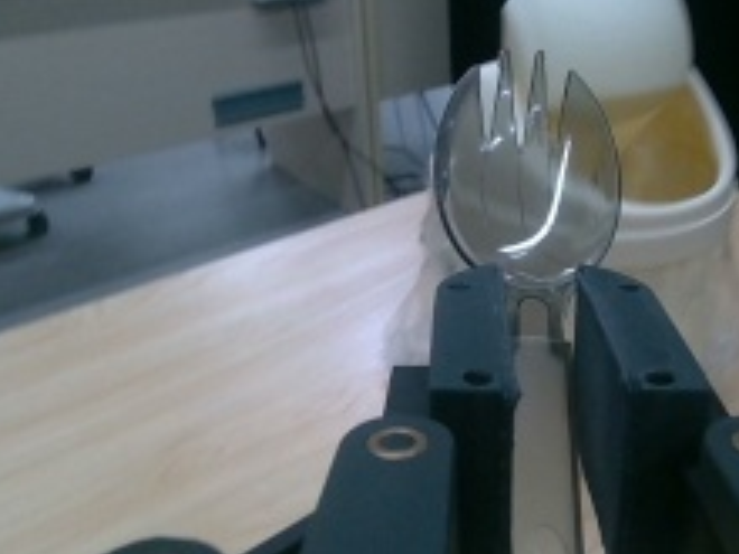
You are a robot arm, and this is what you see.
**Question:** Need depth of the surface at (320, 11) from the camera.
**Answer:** 1550 mm.

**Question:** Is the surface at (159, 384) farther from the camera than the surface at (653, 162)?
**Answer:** Yes.

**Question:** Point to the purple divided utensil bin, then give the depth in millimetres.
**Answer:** Can't see any purple divided utensil bin.

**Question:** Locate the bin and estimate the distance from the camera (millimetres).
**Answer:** (633, 122), 306 mm

